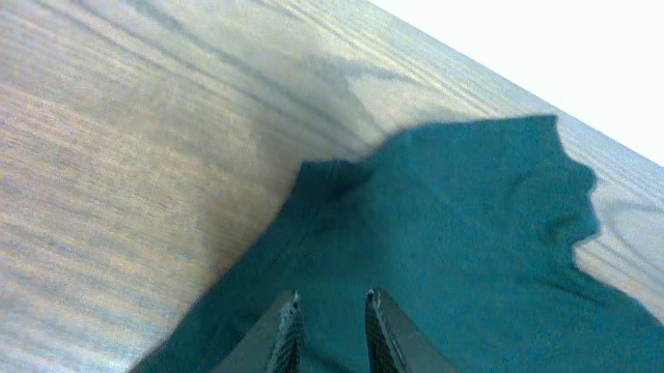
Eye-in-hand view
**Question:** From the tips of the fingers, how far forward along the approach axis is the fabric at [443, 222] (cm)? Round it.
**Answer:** About 14 cm

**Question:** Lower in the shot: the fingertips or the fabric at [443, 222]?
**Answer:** The fingertips

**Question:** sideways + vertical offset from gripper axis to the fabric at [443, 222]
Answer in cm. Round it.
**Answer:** 8 cm right and 6 cm down

